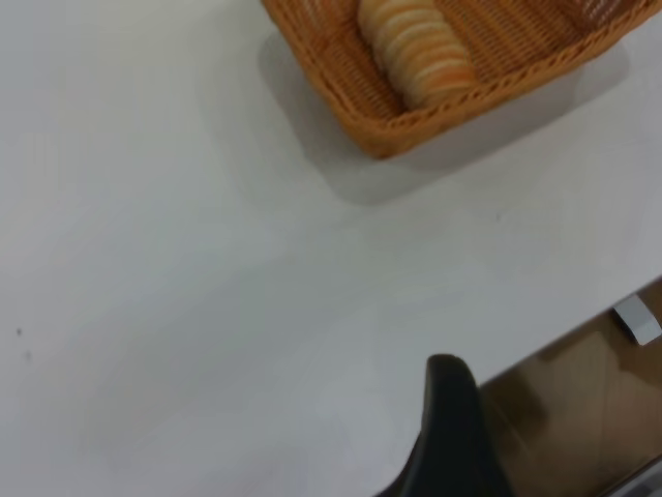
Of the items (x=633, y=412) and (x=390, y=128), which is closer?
(x=390, y=128)

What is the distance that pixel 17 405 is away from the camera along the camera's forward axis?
43.4 centimetres

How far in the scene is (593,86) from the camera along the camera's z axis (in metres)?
0.555

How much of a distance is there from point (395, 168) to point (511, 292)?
0.137 m

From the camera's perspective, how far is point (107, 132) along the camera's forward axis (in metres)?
0.532

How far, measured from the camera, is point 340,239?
1.609 ft

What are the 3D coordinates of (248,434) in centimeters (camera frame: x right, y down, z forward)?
(-6.0, 12.0, 42.7)

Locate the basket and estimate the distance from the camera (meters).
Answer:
(383,129), 0.422 meters

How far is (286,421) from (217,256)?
0.447 feet

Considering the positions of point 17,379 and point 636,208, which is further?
point 636,208

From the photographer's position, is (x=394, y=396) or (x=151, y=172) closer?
(x=394, y=396)

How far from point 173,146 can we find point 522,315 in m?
0.309

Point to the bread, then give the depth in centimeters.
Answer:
(415, 47), 50.2 centimeters

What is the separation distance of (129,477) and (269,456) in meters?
0.090

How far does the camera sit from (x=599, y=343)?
134.1 cm

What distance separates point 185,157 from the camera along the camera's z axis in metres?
0.522

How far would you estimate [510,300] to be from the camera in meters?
0.470

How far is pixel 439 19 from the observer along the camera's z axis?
1.721ft

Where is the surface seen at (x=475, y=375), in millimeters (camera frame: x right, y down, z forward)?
(96, 84, 446)
